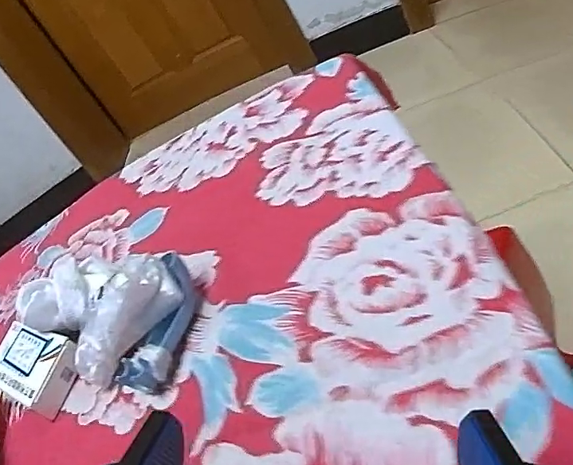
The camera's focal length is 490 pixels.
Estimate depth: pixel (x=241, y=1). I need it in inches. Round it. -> Around 67 in.
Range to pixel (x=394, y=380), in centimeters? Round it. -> Pixel (x=394, y=380) sits about 18 cm away.
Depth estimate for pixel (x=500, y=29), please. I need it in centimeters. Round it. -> I'd say 143 cm.
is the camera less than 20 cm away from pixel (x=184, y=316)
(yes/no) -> No.
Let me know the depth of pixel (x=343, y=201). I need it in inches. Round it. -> Pixel (x=343, y=201) sits about 10 in away.
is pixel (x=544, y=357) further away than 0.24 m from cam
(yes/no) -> No.
